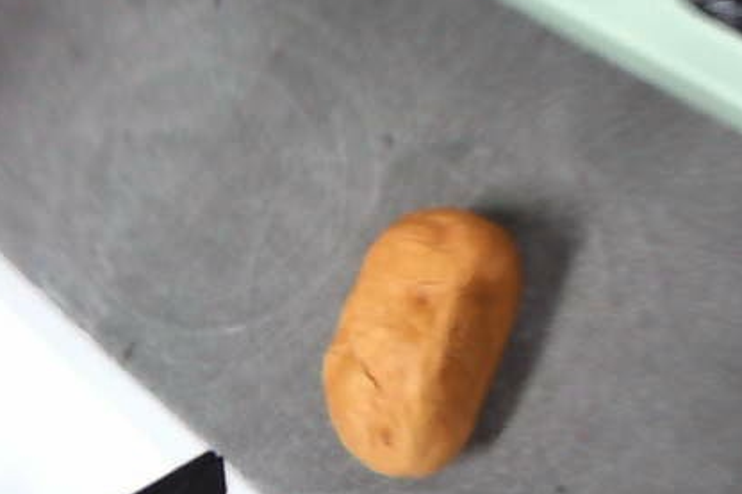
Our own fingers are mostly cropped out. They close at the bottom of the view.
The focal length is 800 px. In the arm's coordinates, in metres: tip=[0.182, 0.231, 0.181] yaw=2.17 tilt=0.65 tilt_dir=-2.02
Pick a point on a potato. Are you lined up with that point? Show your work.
Potato: at (421, 345)
Where the gripper would land if lowered vertically: (655, 452)
Offset right in the picture ≈ -0.062 m
Offset up in the picture ≈ 0.033 m
Picture right, in the arm's axes = (cos(yaw), sin(yaw)) = (cos(2.17), sin(2.17)) = (-0.564, 0.826)
Picture up, in the arm's axes = (-sin(yaw), cos(yaw)) = (-0.826, -0.564)
Move = offset right * picture right + offset up * picture up = -0.062 * (-0.564, 0.826) + 0.033 * (-0.826, -0.564) = (0.008, -0.070) m
Target = tip + move = (0.182, 0.231) + (0.008, -0.070) = (0.190, 0.161) m
Length of the move = sqrt(0.008^2 + (-0.070)^2) = 0.070 m
Lined up (within 0.02 m)? 0.070 >= 0.02, so no
